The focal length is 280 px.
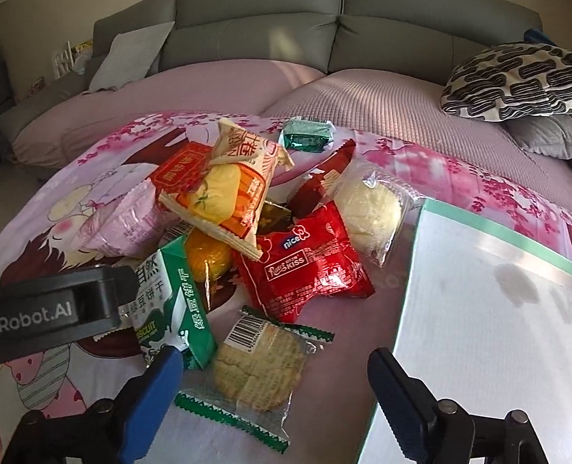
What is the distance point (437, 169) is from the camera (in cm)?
30.4

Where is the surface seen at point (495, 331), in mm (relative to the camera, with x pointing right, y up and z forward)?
(158, -66, 154)

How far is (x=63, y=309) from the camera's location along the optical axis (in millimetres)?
55

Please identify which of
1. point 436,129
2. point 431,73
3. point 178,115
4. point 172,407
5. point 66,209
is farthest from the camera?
point 431,73

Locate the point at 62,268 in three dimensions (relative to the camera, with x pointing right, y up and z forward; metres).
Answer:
(-0.220, -0.027, 0.209)

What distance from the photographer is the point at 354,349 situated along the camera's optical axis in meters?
0.16

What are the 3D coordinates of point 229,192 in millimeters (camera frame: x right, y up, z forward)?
(-31, 23, 154)

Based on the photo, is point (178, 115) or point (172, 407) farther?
point (178, 115)

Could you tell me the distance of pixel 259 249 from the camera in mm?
157

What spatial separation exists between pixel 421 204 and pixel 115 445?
23.5 centimetres

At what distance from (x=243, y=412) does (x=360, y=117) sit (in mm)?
452

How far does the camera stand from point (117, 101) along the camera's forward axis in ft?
2.32

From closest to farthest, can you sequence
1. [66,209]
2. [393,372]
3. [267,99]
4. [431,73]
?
1. [393,372]
2. [66,209]
3. [267,99]
4. [431,73]

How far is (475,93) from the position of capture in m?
0.40

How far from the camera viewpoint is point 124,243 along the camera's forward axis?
0.510 feet

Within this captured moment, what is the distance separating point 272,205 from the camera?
20.3 centimetres

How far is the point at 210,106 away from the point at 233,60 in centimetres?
49.5

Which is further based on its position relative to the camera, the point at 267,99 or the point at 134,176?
the point at 267,99

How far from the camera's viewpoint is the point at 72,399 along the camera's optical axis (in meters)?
0.12

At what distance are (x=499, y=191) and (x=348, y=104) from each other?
292 millimetres

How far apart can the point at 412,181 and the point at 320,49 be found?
799 millimetres

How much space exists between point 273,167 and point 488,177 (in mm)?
304

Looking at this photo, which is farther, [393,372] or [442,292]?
[442,292]
